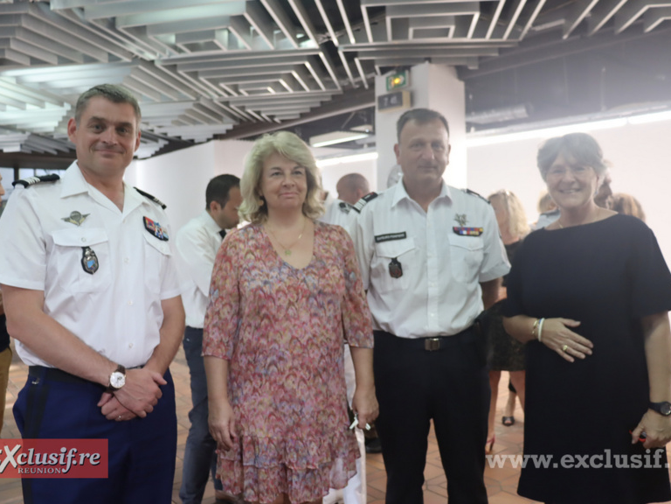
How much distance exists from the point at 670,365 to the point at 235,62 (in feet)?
15.4

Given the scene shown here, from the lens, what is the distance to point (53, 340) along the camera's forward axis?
1.42m

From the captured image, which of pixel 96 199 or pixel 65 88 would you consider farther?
pixel 65 88

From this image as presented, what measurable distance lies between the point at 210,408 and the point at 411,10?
3.50 metres

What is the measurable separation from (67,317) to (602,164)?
72.1 inches

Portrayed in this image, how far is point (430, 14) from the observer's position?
13.3 ft

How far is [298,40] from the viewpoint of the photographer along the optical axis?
505 cm

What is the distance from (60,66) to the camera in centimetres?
538

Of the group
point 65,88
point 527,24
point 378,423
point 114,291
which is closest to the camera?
point 114,291

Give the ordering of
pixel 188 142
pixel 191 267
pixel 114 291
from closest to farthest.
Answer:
pixel 114 291 < pixel 191 267 < pixel 188 142

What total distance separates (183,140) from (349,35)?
632 centimetres

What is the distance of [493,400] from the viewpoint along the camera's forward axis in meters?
3.80

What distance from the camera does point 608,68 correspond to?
4971 mm

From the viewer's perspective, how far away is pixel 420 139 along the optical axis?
2.11 m

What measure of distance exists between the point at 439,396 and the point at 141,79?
5172 millimetres

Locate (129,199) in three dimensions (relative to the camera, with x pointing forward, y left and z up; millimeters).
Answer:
(1706, 673, 170)

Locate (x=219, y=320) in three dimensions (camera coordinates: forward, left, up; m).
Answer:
(1.68, 0.37, -0.22)

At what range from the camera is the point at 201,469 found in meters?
2.61

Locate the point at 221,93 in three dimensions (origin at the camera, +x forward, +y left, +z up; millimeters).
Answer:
(6467, 1412, 1962)

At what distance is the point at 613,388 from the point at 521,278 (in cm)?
48

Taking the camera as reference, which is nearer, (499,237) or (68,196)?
(68,196)

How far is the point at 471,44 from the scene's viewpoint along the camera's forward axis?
4747 mm

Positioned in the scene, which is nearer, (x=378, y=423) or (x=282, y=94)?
(x=378, y=423)
